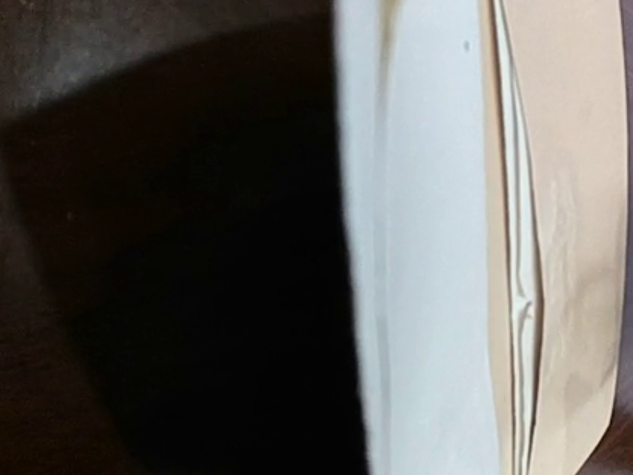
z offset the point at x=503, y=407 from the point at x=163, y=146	6.5 centimeters
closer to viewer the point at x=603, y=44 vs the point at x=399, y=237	the point at x=399, y=237
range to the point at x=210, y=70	7.4 centimeters
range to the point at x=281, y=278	8.8 centimeters
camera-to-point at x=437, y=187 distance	10.4 centimeters
